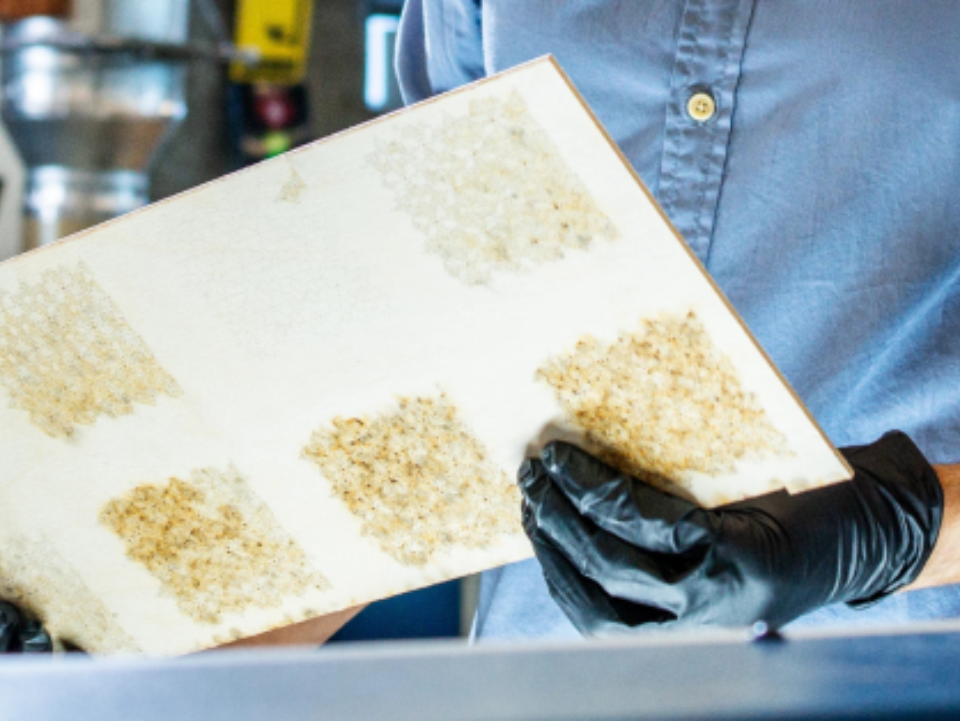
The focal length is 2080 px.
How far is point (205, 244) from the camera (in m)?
0.859
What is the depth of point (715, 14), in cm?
112.1
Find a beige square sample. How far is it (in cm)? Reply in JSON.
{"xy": [217, 405], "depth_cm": 90.2}
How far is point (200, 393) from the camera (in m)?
0.901
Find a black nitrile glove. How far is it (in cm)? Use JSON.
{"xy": [726, 547], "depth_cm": 86.1}
